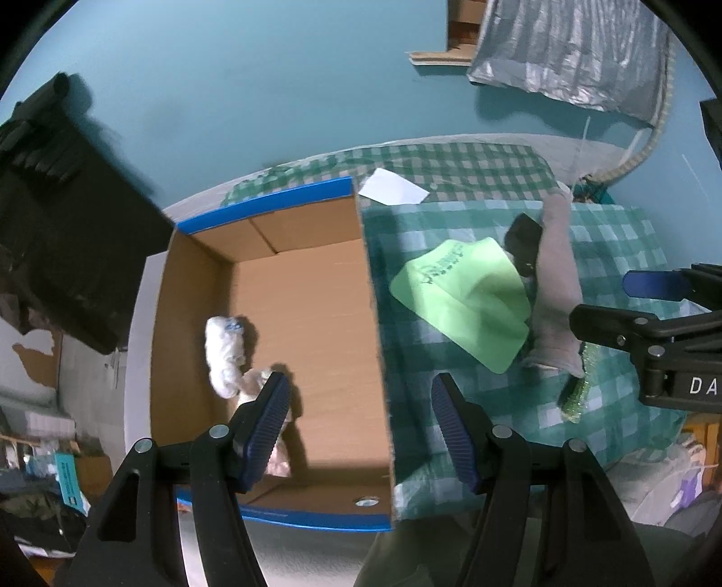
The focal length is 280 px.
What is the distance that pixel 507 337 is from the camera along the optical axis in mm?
278

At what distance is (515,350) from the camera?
0.27 m

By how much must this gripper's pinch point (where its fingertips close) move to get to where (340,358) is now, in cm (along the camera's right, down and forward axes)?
(-2.0, 2.6, 17.0)

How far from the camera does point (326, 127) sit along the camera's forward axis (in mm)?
713

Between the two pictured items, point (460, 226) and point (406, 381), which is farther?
point (460, 226)

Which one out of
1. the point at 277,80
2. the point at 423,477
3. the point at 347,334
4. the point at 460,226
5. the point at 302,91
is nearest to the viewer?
the point at 423,477

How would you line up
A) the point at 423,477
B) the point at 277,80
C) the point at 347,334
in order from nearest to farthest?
the point at 423,477
the point at 347,334
the point at 277,80

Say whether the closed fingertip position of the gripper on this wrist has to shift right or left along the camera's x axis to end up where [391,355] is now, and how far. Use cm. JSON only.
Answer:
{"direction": "right", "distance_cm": 3.5}

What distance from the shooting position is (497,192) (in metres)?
0.74

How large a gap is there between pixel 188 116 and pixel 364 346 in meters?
0.81

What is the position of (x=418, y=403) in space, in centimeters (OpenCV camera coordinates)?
(6.3, 10.4, 27.2)

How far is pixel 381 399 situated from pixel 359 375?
3.6 cm

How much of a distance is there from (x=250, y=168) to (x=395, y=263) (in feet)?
2.50

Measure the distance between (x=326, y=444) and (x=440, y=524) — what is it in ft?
0.52

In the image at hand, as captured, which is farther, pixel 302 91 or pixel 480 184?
pixel 480 184

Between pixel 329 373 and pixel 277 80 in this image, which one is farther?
pixel 277 80

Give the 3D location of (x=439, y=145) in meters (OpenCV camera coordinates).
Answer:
(0.266, -0.525, 0.784)

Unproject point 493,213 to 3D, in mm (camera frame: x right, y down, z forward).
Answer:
(187, -125, 338)

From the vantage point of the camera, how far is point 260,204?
0.27 metres

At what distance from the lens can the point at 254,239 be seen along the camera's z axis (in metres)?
0.32

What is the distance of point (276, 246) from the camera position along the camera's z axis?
0.35m

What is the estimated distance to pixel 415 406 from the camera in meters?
0.27

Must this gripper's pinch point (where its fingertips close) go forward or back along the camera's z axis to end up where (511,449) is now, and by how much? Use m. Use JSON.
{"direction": "back", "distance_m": 0.066}

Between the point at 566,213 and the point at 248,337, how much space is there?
396 millimetres

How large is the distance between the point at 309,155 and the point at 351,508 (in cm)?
92.4

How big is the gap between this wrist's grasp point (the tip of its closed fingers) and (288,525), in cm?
14.0

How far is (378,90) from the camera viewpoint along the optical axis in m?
0.60
